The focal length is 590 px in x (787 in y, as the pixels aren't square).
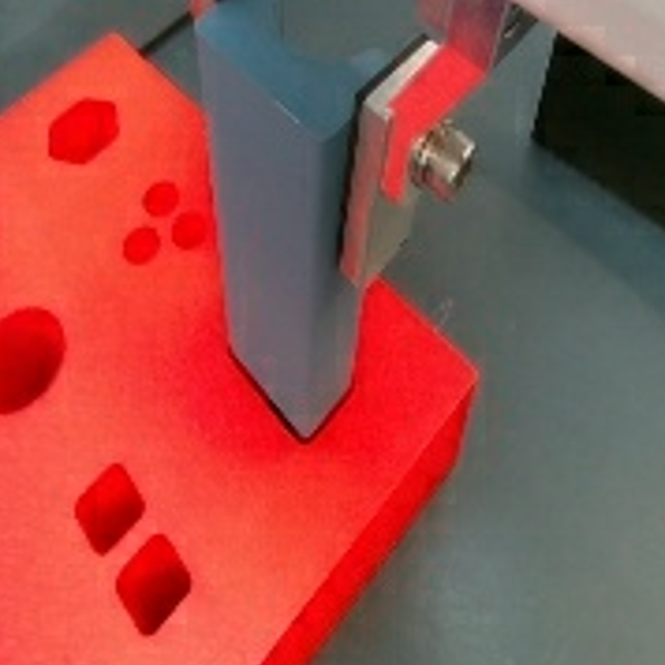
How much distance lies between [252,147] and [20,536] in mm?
126

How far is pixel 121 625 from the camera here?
0.167 m

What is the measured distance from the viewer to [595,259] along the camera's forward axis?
11.26 inches

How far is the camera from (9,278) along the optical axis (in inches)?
8.83

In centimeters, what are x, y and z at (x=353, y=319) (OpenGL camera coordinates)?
(0.5, 0.3, -16.4)

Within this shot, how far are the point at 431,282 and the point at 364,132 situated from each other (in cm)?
17.4

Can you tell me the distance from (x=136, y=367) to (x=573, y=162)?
0.765 ft

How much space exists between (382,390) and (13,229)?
0.164 meters

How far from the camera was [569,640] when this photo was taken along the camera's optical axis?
0.214m

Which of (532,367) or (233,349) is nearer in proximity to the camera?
(233,349)

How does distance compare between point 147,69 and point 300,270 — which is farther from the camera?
point 147,69

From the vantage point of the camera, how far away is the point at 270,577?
17.4cm

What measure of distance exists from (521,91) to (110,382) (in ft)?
0.843

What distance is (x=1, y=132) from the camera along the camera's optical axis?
262 millimetres

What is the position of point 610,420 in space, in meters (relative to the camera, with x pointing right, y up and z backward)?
(0.111, -0.026, -0.250)

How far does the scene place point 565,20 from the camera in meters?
0.069

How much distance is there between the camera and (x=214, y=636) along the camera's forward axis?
166 millimetres

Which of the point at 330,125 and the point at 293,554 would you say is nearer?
the point at 330,125

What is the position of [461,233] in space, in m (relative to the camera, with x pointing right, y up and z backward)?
(0.062, 0.037, -0.295)

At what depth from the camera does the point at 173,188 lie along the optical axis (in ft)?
0.804

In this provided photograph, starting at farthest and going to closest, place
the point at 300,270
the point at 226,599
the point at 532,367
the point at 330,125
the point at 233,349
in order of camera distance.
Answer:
1. the point at 532,367
2. the point at 233,349
3. the point at 226,599
4. the point at 300,270
5. the point at 330,125

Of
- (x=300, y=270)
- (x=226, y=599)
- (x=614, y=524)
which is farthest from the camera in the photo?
(x=614, y=524)

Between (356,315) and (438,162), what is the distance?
6.1 cm
